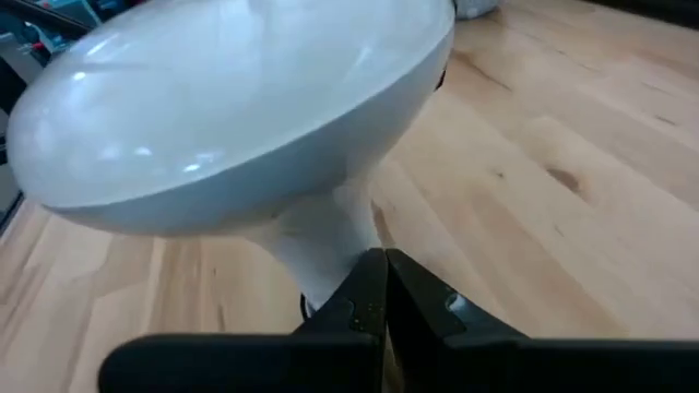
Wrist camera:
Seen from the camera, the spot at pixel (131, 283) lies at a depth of 25.8 cm.
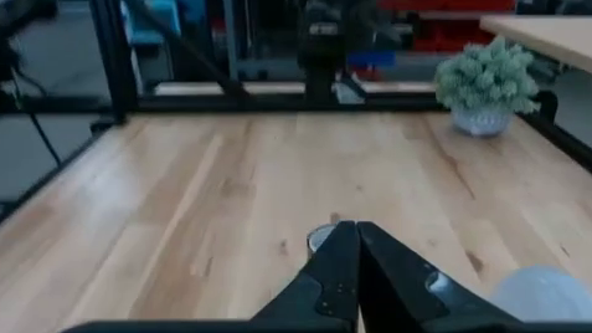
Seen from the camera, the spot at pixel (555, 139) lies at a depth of 52.0 cm.
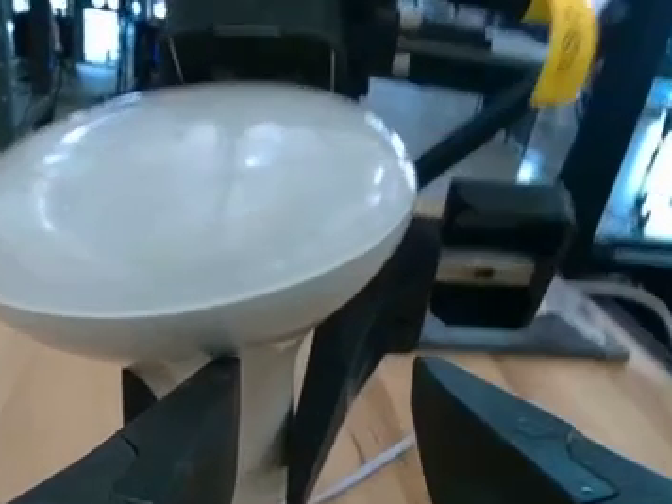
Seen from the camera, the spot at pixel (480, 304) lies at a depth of 22.4 cm.
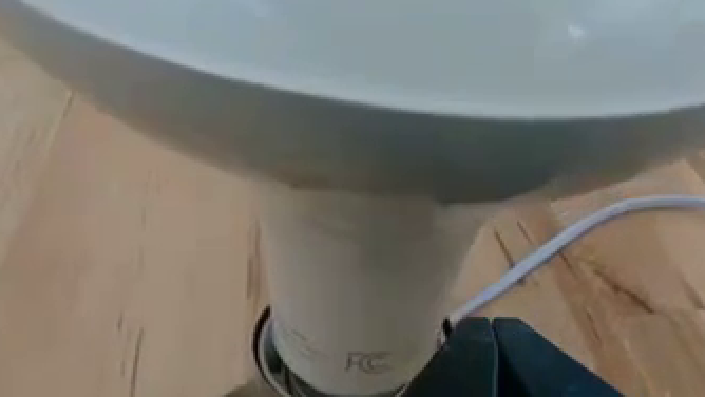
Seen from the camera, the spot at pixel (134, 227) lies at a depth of 28.2 cm.
